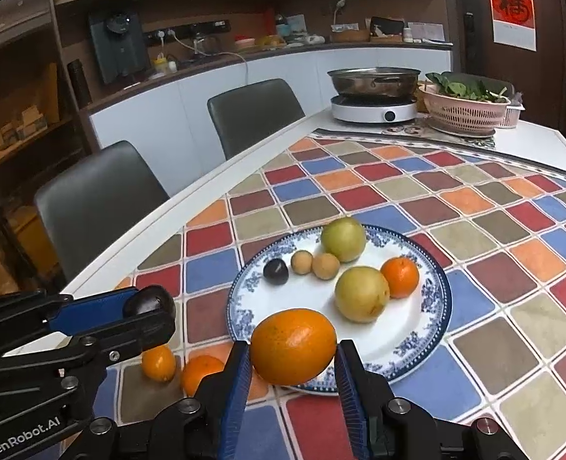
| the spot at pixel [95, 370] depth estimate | 9 centimeters |
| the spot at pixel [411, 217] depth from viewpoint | 39 centimeters |
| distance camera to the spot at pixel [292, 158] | 64 centimeters |
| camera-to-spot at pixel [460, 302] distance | 26 centimeters |
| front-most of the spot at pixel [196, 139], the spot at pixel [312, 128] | the spot at pixel [312, 128] |
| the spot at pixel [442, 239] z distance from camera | 34 centimeters |
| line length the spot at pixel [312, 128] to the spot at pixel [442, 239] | 58 centimeters |
